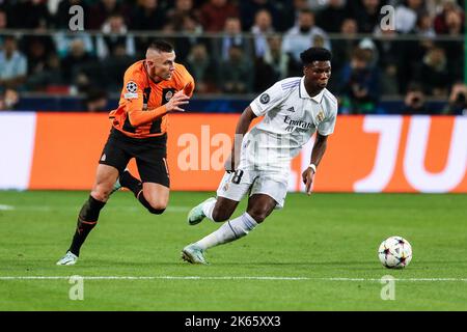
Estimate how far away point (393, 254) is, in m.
11.305
